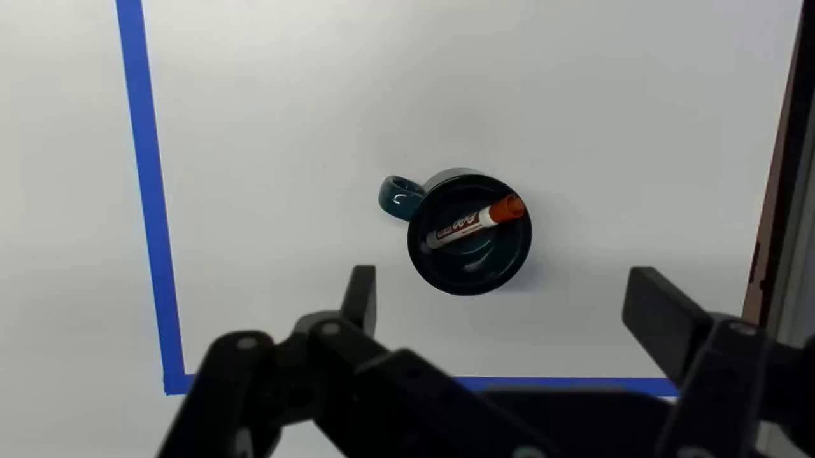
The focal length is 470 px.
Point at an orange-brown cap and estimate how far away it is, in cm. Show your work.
Pixel: (507, 208)
Edge pixels: (489, 212), (523, 204)
Apparent size = sqrt((523 - 489)**2 + (212 - 204)**2) = 35 px
Real size ~ 2.7 cm
Depth = focal length * real size / apparent size = 470 * 2.7 / 35 = 36.3 cm
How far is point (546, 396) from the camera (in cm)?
9.5
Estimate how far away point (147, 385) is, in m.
0.526
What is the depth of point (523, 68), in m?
0.439
